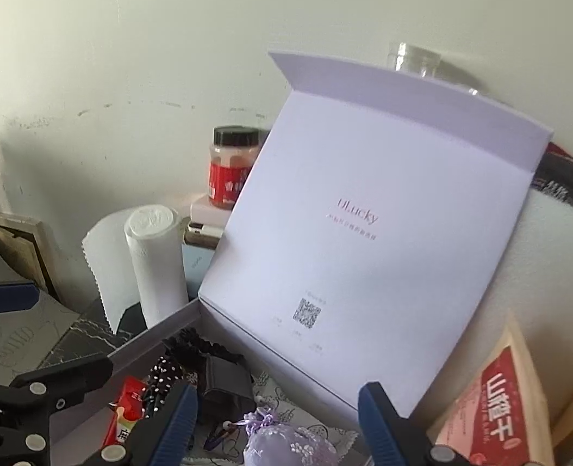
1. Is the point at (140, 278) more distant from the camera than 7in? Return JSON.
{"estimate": true}
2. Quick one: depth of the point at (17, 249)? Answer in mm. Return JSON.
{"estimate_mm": 739}
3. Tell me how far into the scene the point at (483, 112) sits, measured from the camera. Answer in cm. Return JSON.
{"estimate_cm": 19.4}
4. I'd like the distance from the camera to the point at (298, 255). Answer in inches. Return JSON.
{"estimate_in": 11.5}
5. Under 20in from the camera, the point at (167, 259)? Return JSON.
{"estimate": true}
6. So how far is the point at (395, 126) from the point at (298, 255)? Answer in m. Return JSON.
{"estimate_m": 0.140}
